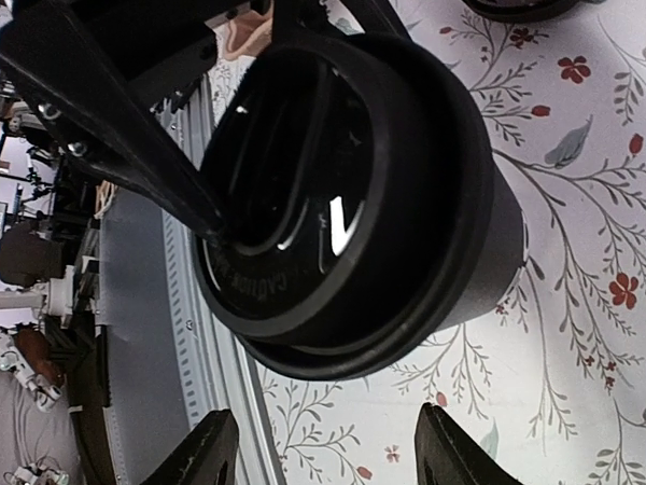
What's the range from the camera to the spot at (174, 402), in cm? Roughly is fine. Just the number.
36
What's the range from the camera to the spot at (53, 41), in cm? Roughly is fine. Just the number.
6
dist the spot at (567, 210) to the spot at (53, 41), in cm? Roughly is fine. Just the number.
19
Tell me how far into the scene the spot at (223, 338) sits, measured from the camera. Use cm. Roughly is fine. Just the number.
30
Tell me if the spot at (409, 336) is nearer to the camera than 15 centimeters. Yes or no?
yes
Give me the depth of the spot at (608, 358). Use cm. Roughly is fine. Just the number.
11
